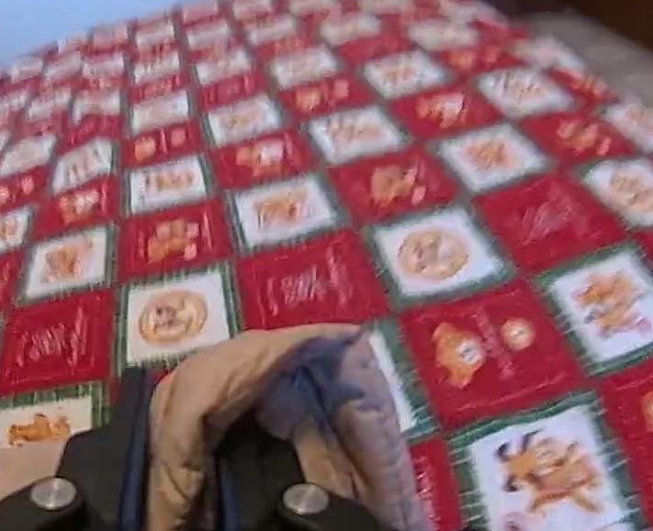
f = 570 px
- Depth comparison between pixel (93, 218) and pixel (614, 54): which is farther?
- Pixel (614, 54)
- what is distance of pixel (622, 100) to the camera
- Approximately 0.531 meters
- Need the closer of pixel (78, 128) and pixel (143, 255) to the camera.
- Pixel (143, 255)
